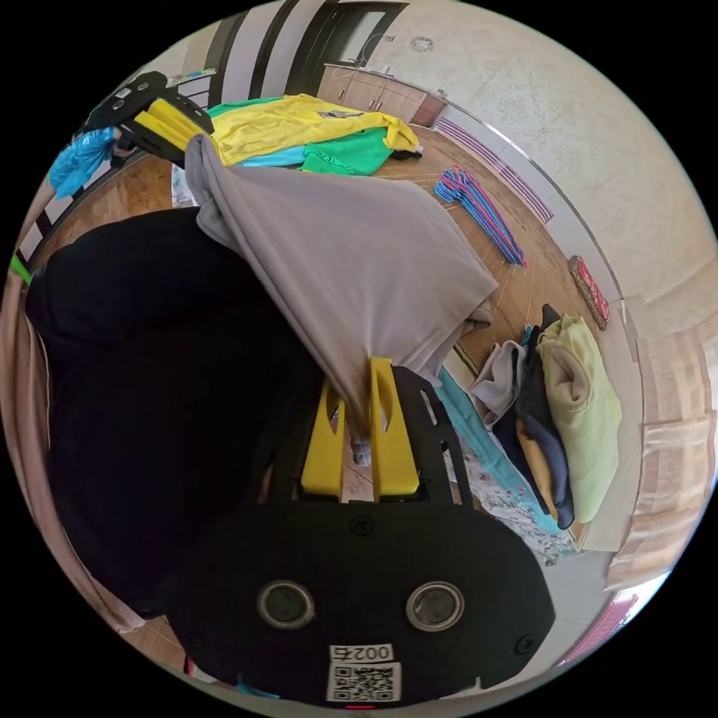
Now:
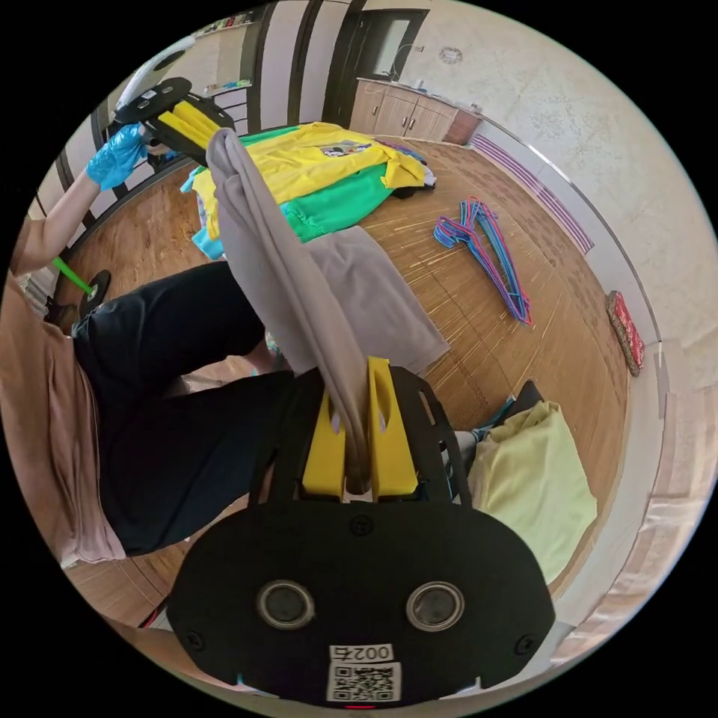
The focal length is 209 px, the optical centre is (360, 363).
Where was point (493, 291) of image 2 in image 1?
[490, 241]
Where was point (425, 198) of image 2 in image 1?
[416, 163]
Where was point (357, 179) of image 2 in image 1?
[362, 136]
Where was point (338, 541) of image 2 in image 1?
on the gripper
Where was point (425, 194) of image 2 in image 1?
[415, 160]
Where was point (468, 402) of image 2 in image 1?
[502, 326]
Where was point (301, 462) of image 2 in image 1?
on the gripper
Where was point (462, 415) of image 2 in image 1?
[501, 338]
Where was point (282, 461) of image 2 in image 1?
on the gripper
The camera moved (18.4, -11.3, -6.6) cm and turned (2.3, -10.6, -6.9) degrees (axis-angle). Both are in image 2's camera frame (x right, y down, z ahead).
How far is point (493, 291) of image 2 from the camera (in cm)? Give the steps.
Match in image 1: (490, 241)
Lens distortion: too large to triangulate
Estimated depth ≈ 56.1 cm
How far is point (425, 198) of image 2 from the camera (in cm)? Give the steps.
Match in image 1: (416, 163)
Lens distortion: too large to triangulate
Estimated depth ≈ 63.9 cm
